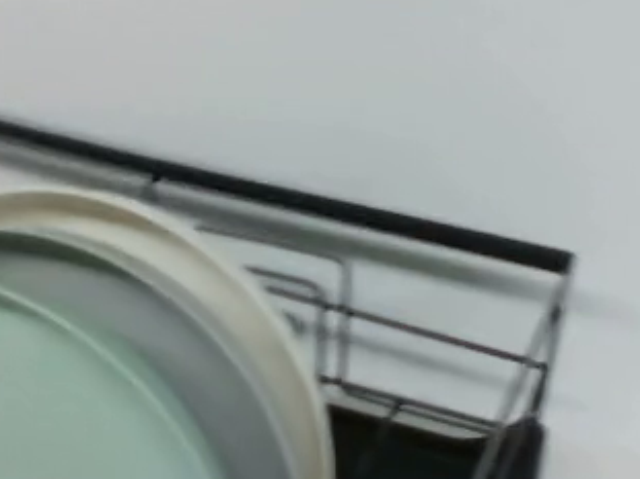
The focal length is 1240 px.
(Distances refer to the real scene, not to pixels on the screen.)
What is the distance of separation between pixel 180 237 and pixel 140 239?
0.49 inches

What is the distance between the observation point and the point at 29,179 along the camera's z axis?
0.638 metres

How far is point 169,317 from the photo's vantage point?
0.382m

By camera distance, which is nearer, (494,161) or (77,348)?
(77,348)

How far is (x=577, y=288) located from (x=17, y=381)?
276 millimetres

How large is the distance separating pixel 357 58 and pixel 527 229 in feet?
0.346

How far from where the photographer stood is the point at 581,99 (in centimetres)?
51.2

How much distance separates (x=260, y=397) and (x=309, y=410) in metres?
0.026

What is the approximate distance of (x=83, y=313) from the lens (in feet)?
1.221

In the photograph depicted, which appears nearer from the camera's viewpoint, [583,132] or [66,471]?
[66,471]

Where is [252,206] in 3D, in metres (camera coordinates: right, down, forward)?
(-0.033, -0.016, 0.599)

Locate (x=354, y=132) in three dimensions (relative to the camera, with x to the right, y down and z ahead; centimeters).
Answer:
(1.5, -4.7, 55.7)

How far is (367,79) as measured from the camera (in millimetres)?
542

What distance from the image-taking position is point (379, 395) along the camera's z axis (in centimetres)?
60.8

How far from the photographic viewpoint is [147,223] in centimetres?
40.2

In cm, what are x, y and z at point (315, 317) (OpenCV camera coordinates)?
(-0.2, 3.9, 61.8)

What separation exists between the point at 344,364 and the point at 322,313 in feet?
0.100

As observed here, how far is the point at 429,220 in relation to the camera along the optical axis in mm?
560

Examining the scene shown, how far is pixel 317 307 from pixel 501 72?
15.7cm

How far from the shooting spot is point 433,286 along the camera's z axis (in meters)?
0.588

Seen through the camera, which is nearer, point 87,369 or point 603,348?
point 87,369
